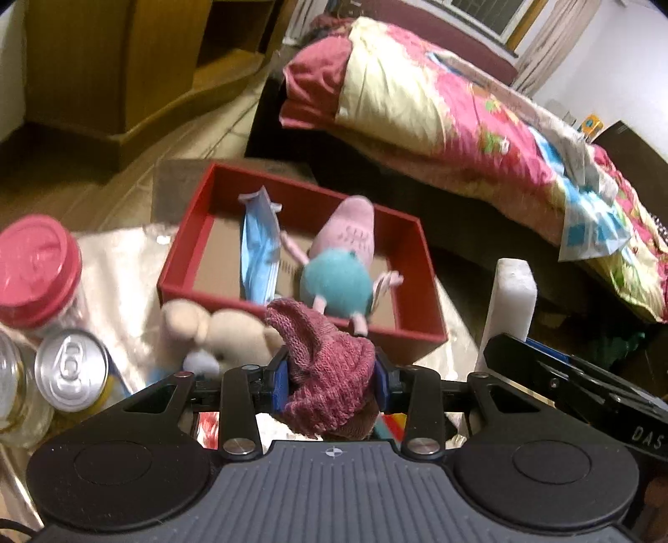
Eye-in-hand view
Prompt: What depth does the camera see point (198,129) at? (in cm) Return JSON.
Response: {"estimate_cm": 89.7}

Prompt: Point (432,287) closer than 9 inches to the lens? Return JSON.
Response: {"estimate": false}

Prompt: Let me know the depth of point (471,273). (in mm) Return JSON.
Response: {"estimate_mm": 846}

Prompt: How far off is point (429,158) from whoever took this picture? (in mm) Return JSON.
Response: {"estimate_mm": 508}

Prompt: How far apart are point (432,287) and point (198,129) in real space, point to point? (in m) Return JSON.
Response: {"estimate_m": 0.948}

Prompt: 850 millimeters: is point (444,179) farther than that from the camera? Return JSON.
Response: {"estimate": false}

